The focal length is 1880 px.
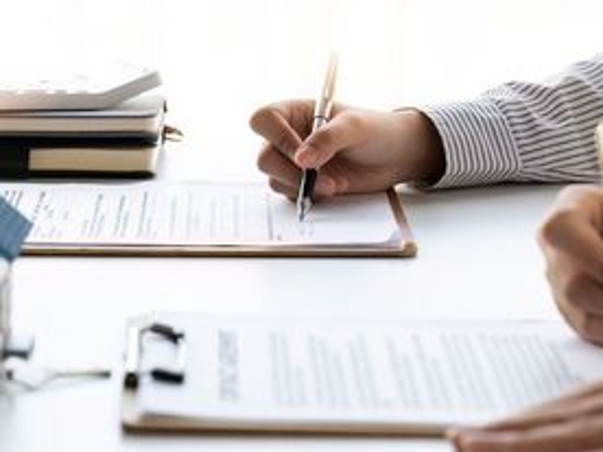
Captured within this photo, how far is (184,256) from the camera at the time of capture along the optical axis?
56.8 inches

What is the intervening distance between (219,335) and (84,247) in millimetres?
261

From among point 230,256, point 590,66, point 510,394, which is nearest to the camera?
point 510,394

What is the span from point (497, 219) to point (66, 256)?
38 cm

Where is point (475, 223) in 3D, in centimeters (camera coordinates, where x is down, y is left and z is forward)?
(0, -14, 157)

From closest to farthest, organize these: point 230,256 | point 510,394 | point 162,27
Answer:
point 510,394 → point 230,256 → point 162,27

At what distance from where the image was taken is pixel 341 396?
3.64ft

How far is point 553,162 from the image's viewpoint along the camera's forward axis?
170cm

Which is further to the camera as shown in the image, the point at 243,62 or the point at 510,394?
the point at 243,62

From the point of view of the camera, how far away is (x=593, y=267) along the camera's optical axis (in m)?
1.21

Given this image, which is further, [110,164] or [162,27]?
[162,27]

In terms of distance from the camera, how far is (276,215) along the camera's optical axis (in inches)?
61.5

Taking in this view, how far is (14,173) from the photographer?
65.5 inches

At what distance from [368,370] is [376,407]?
0.21 feet

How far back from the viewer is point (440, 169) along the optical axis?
1664mm

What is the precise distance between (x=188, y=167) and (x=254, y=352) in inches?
23.1

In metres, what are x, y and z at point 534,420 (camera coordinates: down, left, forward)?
(0.11, -0.13, 1.04)

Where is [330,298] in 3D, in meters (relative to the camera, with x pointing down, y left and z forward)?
(0.05, -0.02, 1.34)

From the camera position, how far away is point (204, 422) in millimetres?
1067

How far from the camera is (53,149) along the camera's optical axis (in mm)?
1665

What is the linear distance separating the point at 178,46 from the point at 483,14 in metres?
0.52

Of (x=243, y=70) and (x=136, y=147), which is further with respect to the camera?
(x=243, y=70)

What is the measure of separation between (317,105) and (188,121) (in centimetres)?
151
